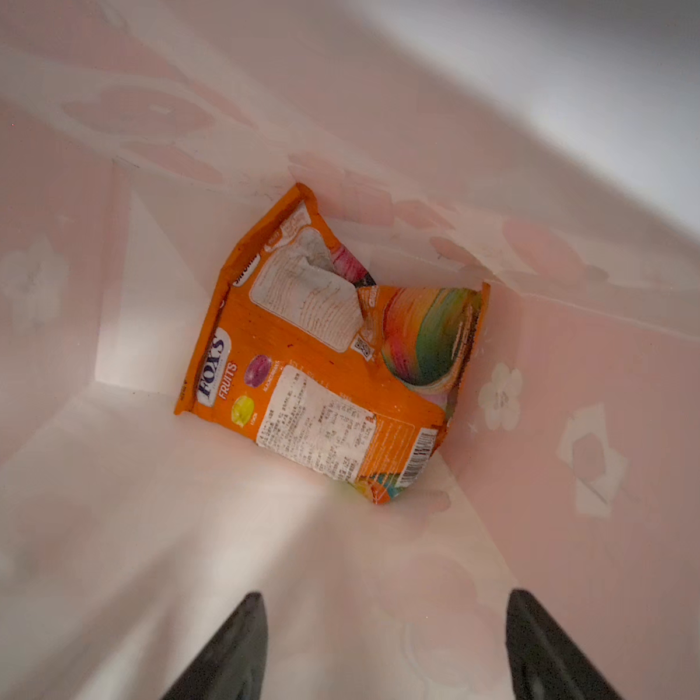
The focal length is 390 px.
Measured sideways from the fingers, the position of the orange snack packet at (327, 363) is 1.2 in left.
Seen from the camera, the orange snack packet at (327, 363) lies at a depth of 8.9 in.
